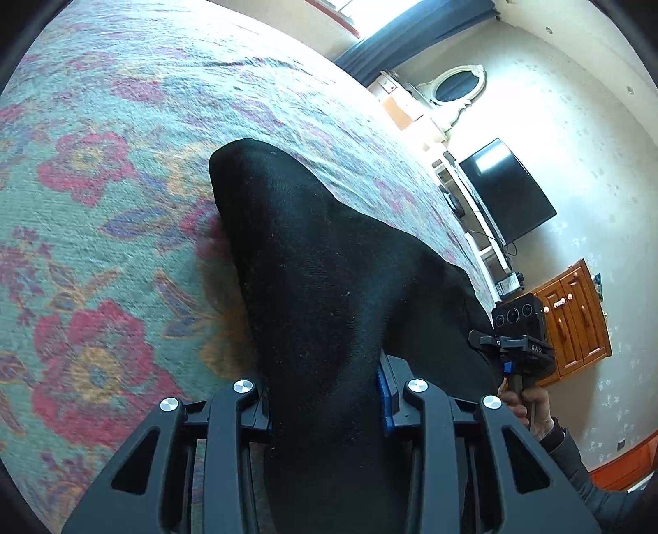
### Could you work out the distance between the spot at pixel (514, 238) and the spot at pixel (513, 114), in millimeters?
About 1357 mm.

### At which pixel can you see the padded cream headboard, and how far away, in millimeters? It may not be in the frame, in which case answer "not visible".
not visible

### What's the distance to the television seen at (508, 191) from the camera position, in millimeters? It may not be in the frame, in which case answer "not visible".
About 1475 mm.

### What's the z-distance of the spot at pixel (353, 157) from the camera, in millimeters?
About 376 mm.

